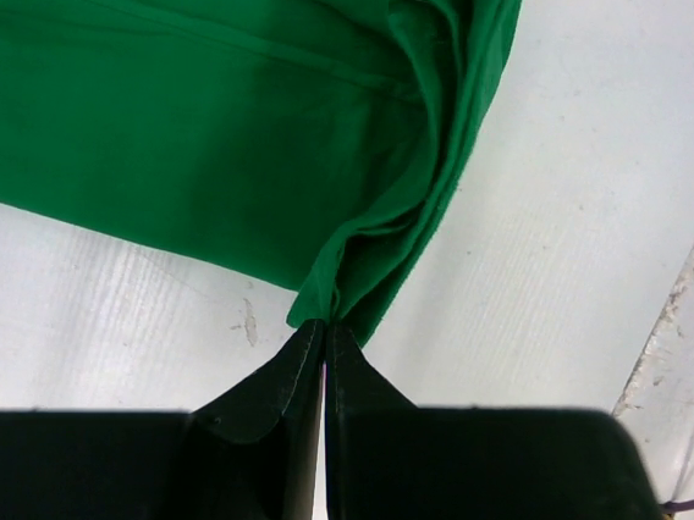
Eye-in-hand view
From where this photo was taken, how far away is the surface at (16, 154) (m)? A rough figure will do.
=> 0.22 m
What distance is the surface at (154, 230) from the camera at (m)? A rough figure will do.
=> 0.24 m
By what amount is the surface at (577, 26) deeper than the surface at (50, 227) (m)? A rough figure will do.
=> 0.05 m
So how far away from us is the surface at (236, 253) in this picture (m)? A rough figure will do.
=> 0.25 m
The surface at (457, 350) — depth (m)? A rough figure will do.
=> 0.31 m
